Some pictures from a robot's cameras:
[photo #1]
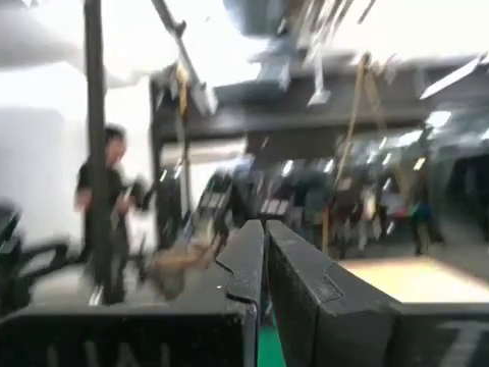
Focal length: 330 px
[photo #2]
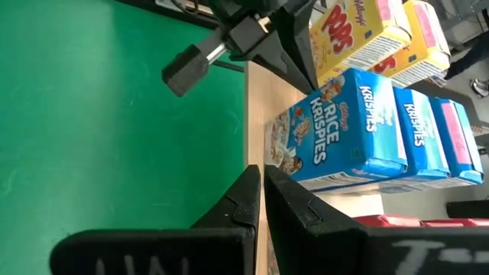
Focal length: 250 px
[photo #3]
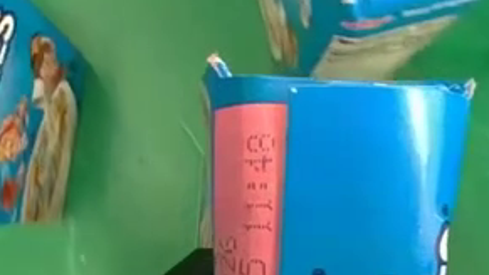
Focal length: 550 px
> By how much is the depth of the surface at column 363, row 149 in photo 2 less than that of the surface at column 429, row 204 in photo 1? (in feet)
14.7
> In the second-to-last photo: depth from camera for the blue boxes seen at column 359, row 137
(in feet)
0.5
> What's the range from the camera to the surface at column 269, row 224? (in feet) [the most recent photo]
0.2
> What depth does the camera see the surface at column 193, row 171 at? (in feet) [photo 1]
14.8
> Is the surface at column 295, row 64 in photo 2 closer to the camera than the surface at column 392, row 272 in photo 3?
Nope.
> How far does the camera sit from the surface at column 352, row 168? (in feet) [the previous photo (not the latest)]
0.5
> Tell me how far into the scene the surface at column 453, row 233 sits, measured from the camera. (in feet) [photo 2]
0.1
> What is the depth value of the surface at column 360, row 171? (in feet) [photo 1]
15.2
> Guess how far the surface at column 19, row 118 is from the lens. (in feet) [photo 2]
1.0
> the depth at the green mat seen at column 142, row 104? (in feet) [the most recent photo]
0.8
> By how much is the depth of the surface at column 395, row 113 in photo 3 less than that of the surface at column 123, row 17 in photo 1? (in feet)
9.9
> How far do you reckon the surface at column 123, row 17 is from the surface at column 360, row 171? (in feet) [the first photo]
11.3
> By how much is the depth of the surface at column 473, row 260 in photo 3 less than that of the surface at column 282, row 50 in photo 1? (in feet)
12.8
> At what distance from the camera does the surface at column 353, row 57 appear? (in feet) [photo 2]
0.8
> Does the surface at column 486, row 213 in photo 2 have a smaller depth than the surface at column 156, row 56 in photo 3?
Nope.
